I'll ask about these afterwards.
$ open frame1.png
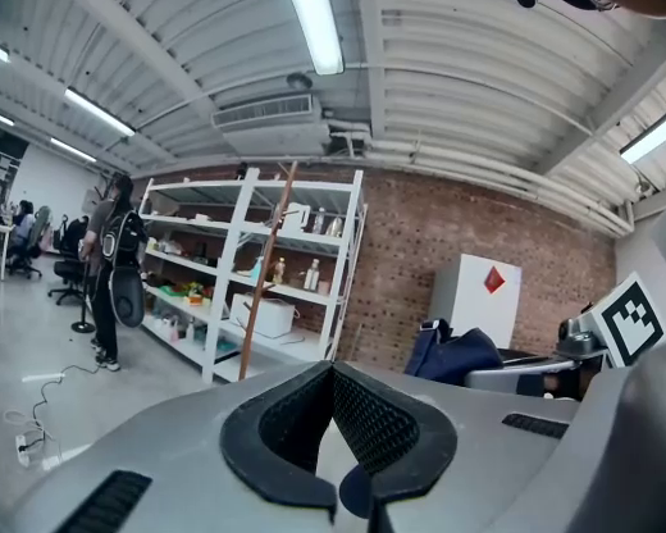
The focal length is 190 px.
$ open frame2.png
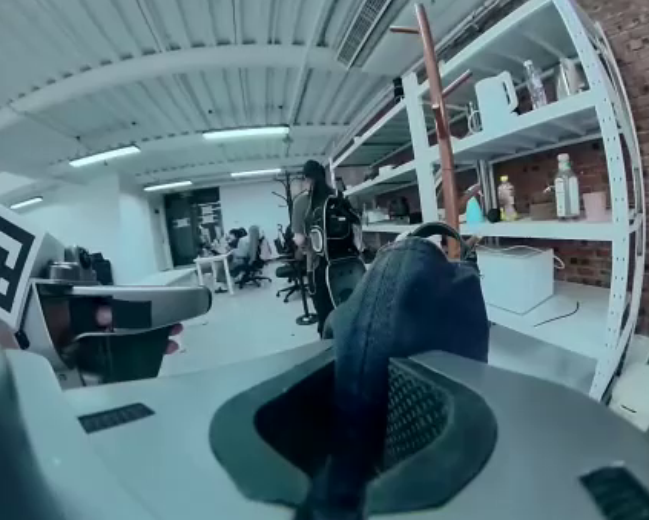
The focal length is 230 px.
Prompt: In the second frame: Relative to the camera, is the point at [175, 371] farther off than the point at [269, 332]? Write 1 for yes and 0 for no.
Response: 0

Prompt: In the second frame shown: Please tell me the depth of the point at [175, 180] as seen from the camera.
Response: 4.89 m

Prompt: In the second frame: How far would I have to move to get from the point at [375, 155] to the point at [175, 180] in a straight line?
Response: 4.77 m

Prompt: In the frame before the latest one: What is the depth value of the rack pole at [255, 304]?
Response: 0.87 m

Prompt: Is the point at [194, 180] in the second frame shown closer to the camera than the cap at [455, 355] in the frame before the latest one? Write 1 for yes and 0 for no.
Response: 0

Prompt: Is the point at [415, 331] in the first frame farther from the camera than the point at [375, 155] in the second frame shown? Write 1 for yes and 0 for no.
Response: 0

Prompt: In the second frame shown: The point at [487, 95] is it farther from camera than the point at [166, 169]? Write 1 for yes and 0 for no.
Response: 0

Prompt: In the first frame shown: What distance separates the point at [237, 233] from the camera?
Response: 1.53 m

